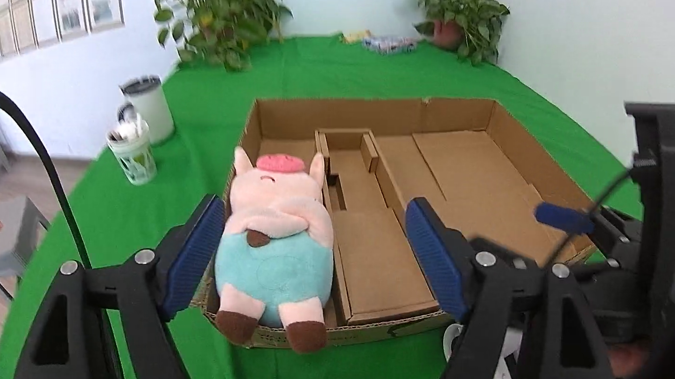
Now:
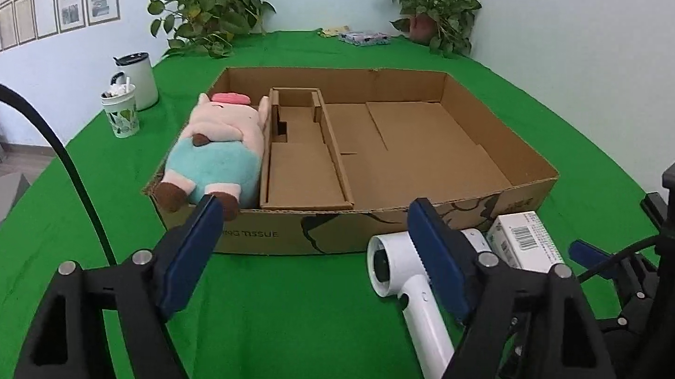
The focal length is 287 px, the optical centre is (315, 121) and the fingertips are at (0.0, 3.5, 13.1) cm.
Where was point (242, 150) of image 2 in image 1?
[312, 248]
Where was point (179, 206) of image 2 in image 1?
[251, 335]
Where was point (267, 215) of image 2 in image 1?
[356, 331]
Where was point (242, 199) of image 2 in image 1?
[322, 311]
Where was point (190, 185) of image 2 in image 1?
[259, 307]
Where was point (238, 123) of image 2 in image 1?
[302, 210]
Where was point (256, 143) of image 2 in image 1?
[326, 232]
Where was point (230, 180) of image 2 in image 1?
[308, 295]
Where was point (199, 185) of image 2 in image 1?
[269, 306]
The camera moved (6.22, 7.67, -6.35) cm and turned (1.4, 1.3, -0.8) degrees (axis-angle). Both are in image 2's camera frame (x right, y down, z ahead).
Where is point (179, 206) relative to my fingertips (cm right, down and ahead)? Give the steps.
Match in image 1: (251, 335)
Lens distortion: too large to triangulate
Depth by eye ≈ 20.8 cm
Right of the camera ≈ -11.0 cm
Down from the camera ≈ 7.0 cm
From the fingertips = (right, down, depth) − fingertips = (-11.0, 7.0, 20.8) − (0.0, 3.5, 13.1) = (-11.0, 3.5, 7.7) cm
Would closing now pinch that exact spot? no
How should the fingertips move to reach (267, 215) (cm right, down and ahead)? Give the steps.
Match in image 1: (356, 331)
Lens distortion: too large to triangulate
Depth by eye ≈ 22.5 cm
Right of the camera ≈ -3.9 cm
Down from the camera ≈ 7.8 cm
From the fingertips = (right, down, depth) − fingertips = (-3.9, 7.8, 22.5) − (0.0, 3.5, 13.1) = (-3.9, 4.3, 9.4) cm
Would closing now pinch that exact spot? no
